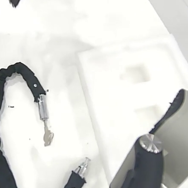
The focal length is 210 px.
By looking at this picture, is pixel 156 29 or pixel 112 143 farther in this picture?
pixel 156 29

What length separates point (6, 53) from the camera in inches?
17.35

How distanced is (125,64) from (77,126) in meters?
0.162

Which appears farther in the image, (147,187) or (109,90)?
(109,90)

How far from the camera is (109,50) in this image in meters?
0.443

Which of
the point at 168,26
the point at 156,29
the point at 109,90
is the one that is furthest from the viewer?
the point at 168,26

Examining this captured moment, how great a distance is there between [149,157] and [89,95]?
0.322 metres

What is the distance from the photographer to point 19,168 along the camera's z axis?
371 millimetres

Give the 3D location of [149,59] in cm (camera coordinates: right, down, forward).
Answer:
(11.0, -7.1, 45.1)

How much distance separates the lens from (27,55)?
447 millimetres

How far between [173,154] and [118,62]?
0.359 metres

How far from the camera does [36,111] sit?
0.412 m

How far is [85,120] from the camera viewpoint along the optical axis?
42.1 cm

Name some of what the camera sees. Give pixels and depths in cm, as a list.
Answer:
- small silver key [48, 136]: 39.7 cm
- short silver metal lock cylinder [41, 107]: 40.3 cm

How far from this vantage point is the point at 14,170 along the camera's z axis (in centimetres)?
36.9

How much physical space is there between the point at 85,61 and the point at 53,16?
16.1cm

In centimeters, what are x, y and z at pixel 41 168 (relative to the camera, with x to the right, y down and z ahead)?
(-10.0, 14.1, 37.8)

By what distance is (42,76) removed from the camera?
1.433 feet
